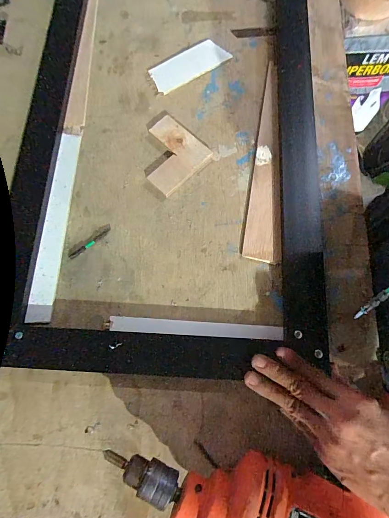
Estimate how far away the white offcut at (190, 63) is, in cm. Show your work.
Edges: (154, 84), (221, 47)
True size ≈ 11.8 cm
Size in the image = sqrt((221 - 154)^2 + (84 - 47)^2) = 77 px
Focal length ≈ 310 px
Distance = focal length * true size / size in the image = 310 * 11.8 / 77 = 47.5 cm
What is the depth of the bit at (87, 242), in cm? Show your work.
Edges: (68, 257), (110, 226)
True size ≈ 6.7 cm
Size in the image = sqrt((110 - 68)^2 + (257 - 226)^2) = 52 px
Distance = focal length * true size / size in the image = 310 * 6.7 / 52 = 39.9 cm
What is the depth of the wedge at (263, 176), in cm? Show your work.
Edges: (269, 62), (268, 264)
True size ≈ 27.9 cm
Size in the image = sqrt((269 - 268)^2 + (264 - 62)^2) = 202 px
Distance = focal length * true size / size in the image = 310 * 27.9 / 202 = 42.8 cm
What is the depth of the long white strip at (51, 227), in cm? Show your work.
Edges: (72, 134), (37, 323)
True size ≈ 25.2 cm
Size in the image = sqrt((72 - 37)^2 + (323 - 134)^2) = 192 px
Distance = focal length * true size / size in the image = 310 * 25.2 / 192 = 40.7 cm
